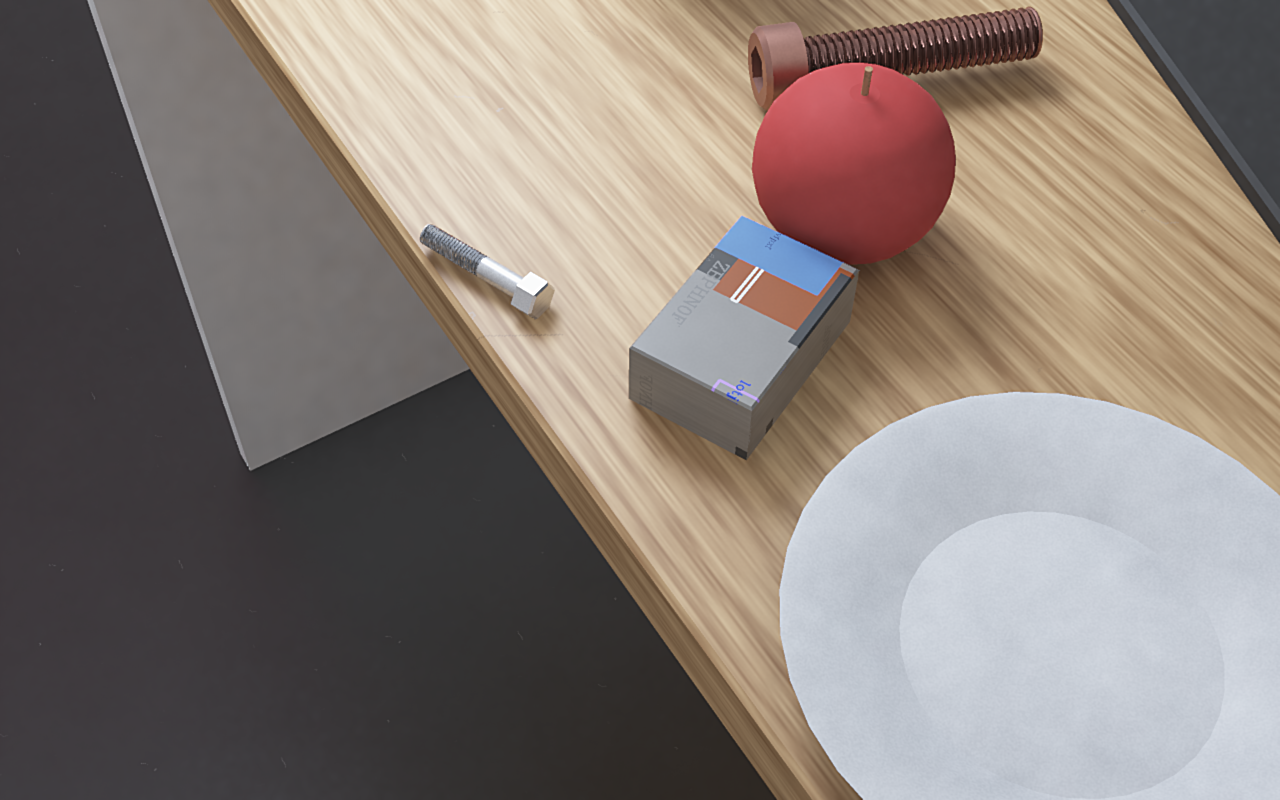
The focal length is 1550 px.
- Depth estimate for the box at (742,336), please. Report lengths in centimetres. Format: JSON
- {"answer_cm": 48.0}
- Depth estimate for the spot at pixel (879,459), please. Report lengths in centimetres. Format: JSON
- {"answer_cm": 46.6}
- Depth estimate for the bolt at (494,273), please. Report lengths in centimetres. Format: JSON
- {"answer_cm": 51.9}
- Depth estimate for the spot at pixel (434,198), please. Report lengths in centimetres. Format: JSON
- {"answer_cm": 55.3}
